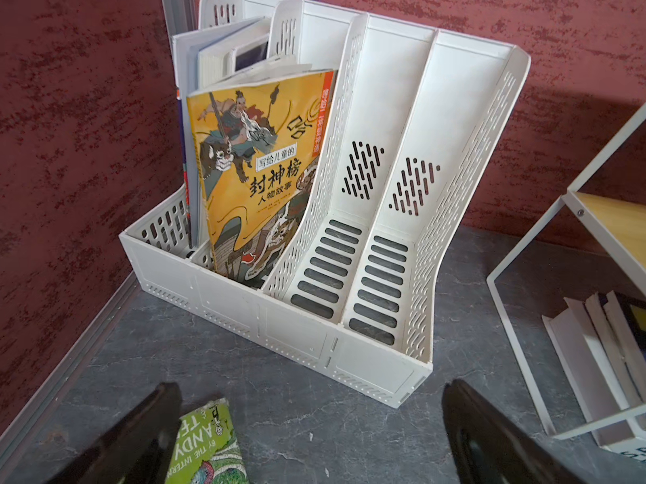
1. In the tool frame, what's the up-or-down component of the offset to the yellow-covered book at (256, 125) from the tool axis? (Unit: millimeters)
up by 65
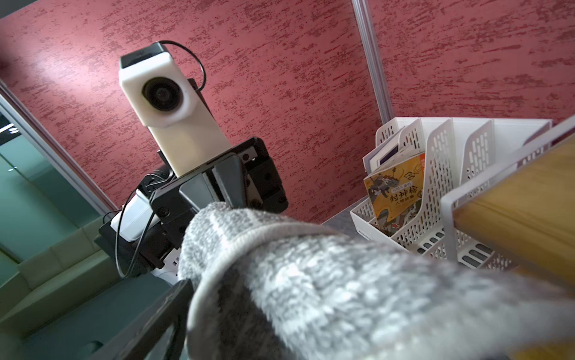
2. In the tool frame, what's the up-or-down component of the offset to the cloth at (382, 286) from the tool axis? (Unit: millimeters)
up by 50
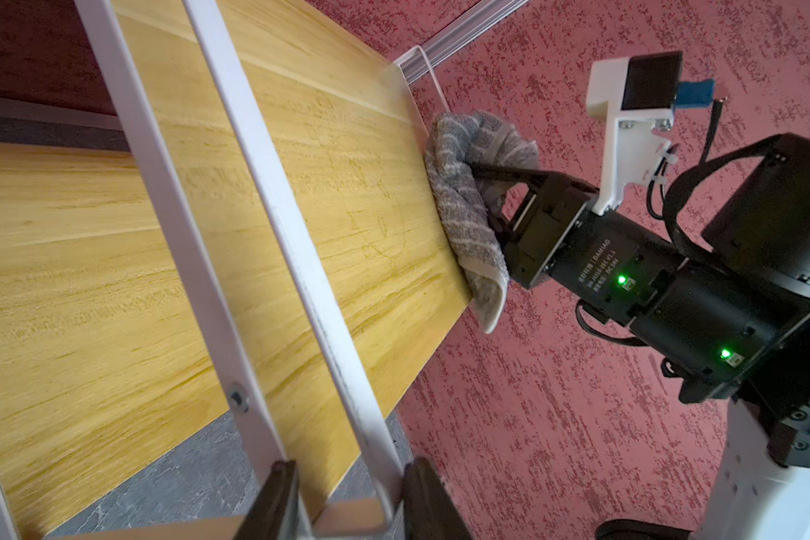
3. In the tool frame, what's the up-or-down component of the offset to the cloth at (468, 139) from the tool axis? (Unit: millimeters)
up by 29
